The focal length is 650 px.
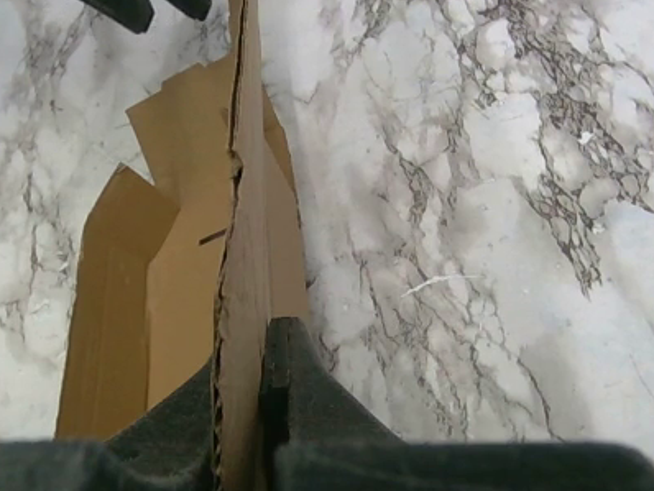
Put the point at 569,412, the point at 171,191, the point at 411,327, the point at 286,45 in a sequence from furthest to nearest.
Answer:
the point at 286,45, the point at 171,191, the point at 411,327, the point at 569,412

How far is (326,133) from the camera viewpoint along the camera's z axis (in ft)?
1.253

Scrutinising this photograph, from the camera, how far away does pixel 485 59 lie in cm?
38.8

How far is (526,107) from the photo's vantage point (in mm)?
368

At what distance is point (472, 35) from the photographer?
0.398 meters

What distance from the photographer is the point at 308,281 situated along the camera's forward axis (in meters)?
0.339

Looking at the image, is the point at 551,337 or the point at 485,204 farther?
the point at 485,204

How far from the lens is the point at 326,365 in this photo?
1.038 feet

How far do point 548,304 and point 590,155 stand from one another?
90 millimetres

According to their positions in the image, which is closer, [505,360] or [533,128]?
[505,360]

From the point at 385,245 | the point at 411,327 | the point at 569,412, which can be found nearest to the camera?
the point at 569,412

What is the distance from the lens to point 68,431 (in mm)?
260

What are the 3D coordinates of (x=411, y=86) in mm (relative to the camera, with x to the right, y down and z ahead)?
(50, -95, 388)

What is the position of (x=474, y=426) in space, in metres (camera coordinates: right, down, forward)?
(0.066, 0.081, 0.293)

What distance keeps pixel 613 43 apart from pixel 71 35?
0.363 meters

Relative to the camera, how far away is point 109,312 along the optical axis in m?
0.305

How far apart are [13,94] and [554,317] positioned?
38.0cm

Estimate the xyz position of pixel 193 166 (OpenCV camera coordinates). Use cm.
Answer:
(-7.8, -4.6, 37.2)

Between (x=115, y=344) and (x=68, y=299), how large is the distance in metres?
0.075

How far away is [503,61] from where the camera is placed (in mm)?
385

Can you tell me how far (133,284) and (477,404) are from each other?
179 mm

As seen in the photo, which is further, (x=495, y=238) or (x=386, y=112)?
(x=386, y=112)

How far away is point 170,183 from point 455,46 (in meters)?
0.191
